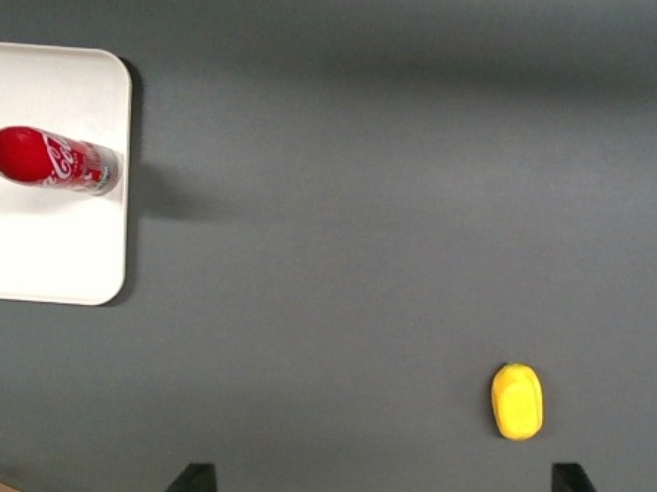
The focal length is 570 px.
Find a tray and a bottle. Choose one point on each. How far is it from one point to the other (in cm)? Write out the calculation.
Tray: pixel (15, 242), depth: about 60.0 cm
Bottle: pixel (31, 156), depth: about 47.0 cm
Offset in the image plane: about 12.3 cm
Depth offset = 60.0 - 47.0 = 13.0 cm
Total distance = sqrt(offset in the image plane^2 + depth offset^2) = sqrt(12.3^2 + 13.0^2) = 17.9 cm
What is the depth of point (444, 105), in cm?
59.5
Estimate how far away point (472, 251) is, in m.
0.606
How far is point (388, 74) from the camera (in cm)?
59.2
